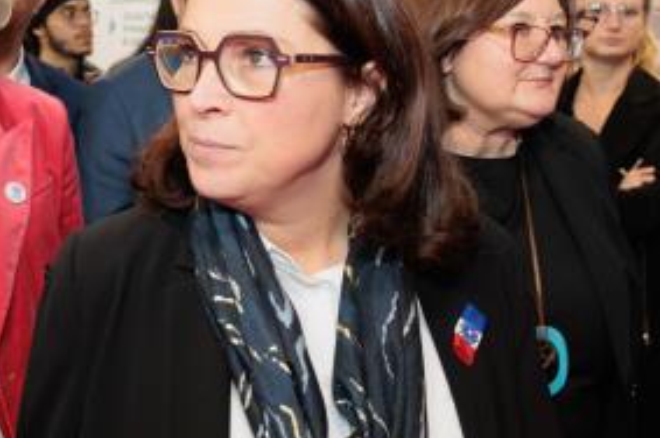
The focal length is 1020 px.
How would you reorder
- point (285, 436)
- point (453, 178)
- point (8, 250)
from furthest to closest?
point (8, 250) → point (453, 178) → point (285, 436)

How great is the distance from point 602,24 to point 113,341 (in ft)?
8.26

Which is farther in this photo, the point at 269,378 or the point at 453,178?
the point at 453,178

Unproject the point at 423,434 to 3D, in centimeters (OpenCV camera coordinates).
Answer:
(12, 28, 140)

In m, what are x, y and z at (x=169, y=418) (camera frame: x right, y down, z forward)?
(-0.21, 0.26, 1.33)

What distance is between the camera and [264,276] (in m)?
1.41

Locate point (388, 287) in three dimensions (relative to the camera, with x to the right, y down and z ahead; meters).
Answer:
(0.08, 0.10, 1.48)

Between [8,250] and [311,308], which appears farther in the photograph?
[8,250]

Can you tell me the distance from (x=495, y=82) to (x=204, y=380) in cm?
99

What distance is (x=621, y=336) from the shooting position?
2.09m

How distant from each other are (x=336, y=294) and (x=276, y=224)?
14cm

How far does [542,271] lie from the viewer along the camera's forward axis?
6.77 ft

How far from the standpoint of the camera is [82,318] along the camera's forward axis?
54.7 inches

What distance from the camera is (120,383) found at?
1363 mm

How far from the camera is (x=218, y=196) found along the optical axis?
1.37 m

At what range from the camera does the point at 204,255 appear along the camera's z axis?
4.67 feet

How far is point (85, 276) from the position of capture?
1.41 meters

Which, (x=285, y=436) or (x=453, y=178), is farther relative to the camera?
(x=453, y=178)

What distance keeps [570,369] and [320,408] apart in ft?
2.74

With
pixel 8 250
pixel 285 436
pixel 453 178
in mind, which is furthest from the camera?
pixel 8 250

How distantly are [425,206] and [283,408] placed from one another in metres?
0.41

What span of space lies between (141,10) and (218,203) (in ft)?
15.0

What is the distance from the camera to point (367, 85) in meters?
1.47
